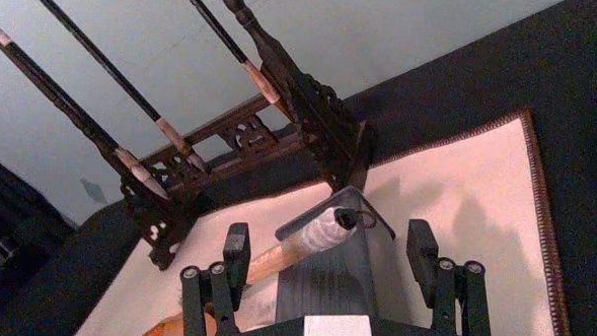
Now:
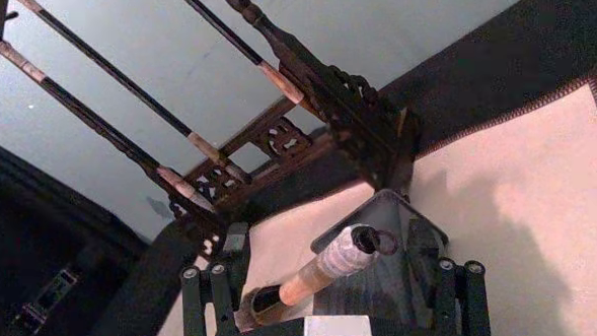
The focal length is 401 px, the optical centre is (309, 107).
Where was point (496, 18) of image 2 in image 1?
[450, 54]
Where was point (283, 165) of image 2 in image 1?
[245, 160]
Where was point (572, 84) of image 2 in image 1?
[507, 117]
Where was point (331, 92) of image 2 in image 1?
[305, 98]
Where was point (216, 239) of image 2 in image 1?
[163, 225]
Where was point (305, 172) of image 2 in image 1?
[259, 170]
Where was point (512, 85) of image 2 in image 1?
[459, 113]
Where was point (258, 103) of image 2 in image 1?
[219, 99]
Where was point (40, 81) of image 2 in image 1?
[4, 46]
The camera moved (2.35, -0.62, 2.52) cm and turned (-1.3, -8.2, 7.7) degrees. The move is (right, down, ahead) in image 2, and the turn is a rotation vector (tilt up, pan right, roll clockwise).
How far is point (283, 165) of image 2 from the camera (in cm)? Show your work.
In image 1: (245, 160)
Lens distortion: small
Without the rotation = (245, 160) rotated by (1.3, 8.2, -7.7) degrees = (310, 154)
Disparity in x = 310 − 283 = 27 px
Pixels from centre = 310 − 309 = 1 px
Depth = (focal length × move right − pixels from centre × move ahead) / disparity = (401 × 2.35 − 1 × 2.52) / 27 = (942.35 − 2.52) / 27 = 939.83 / 27 = 34.8 cm
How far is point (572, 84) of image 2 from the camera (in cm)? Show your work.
In image 1: (507, 117)
Lens distortion: small
Without the rotation = (507, 117) rotated by (1.3, 8.2, -7.7) degrees = (583, 75)
Disparity in x = 583 − 572 = 11 px
Pixels from centre = 583 − 309 = 274 px
Depth = (focal length × move right − pixels from centre × move ahead) / disparity = (401 × 2.35 − 274 × 2.52) / 11 = (942.35 − 690.48) / 11 = 251.87 / 11 = 22.9 cm
